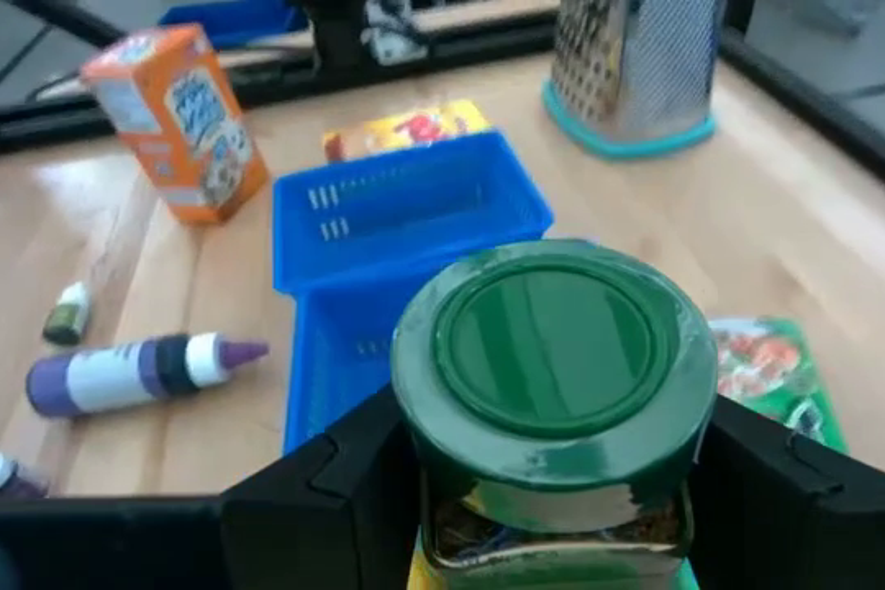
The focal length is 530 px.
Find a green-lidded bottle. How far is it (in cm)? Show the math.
Pixel: (556, 361)
Endpoints: (394, 385), (715, 385)
Size in the image = 715 - 394 = 321 px
True size ~ 4.0 cm
Depth = focal length * true size / size in the image = 530 * 4.0 / 321 = 6.6 cm
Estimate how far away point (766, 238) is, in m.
0.347
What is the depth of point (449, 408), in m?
0.064
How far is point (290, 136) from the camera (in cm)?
49.0
